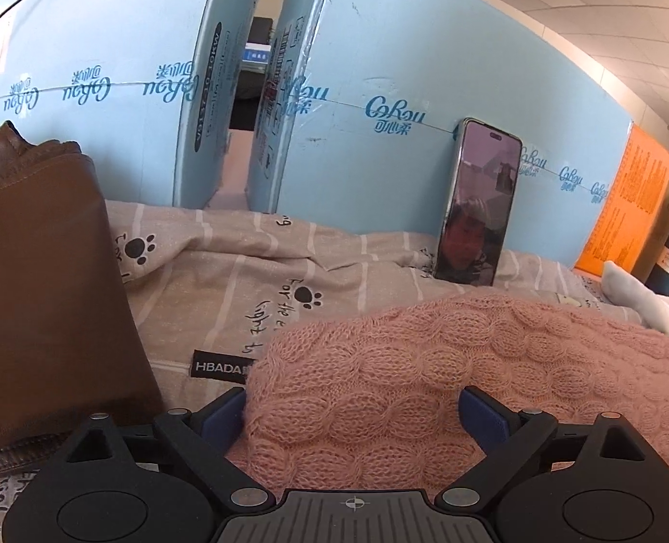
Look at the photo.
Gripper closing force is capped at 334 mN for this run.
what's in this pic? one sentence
A black two-sided gripper is at a pink cable-knit item on a beige paw-print cloth, with a brown item on the left and a phone leaning on light blue boxes behind.
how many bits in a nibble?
4 bits
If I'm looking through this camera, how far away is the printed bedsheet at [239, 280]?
235 mm.
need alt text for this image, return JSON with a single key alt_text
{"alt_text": "Black gripper at a pink knitted item on paw-print fabric, with a phone propped against light blue boxes"}
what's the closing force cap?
334 mN
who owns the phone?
Can't tell from the photo.
